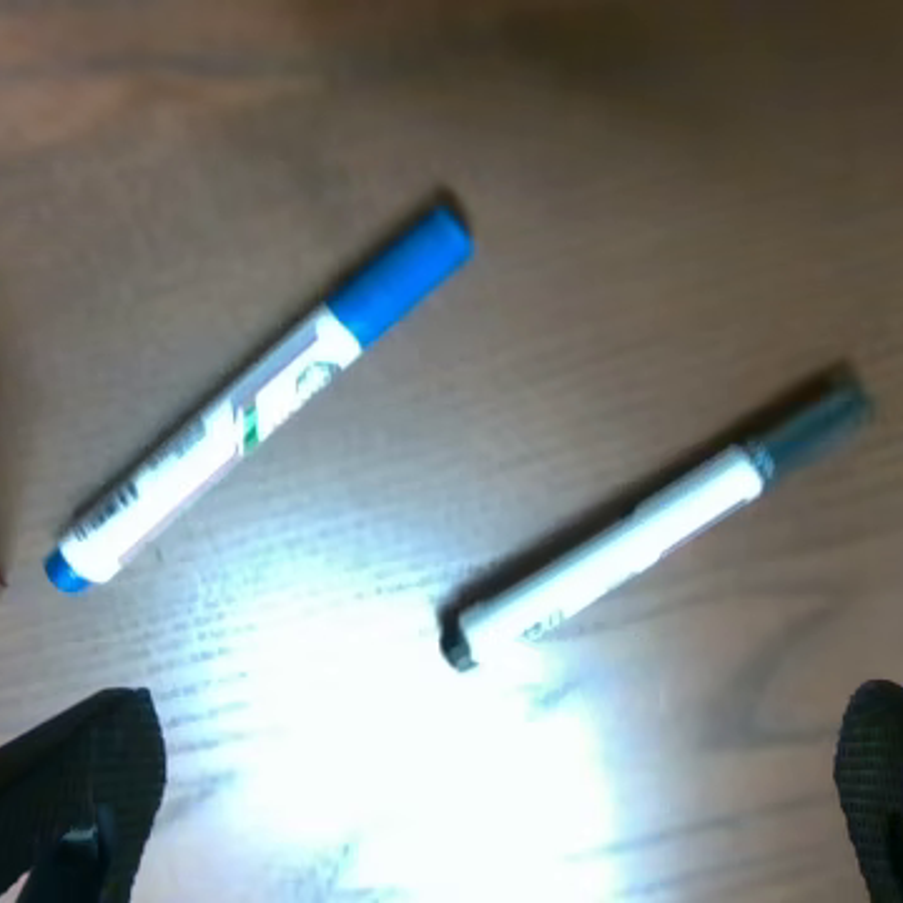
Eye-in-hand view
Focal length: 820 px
[request] Which direction, right or left, would you tug the black-capped white marker at (726, 485) to get it farther from the middle of the image?
[reply] right
[request] If someone at the camera is told to take the rightmost of the two, which do they pick, the black-capped white marker at (726, 485) or the blue-capped white marker at (385, 289)?
[reply] the black-capped white marker
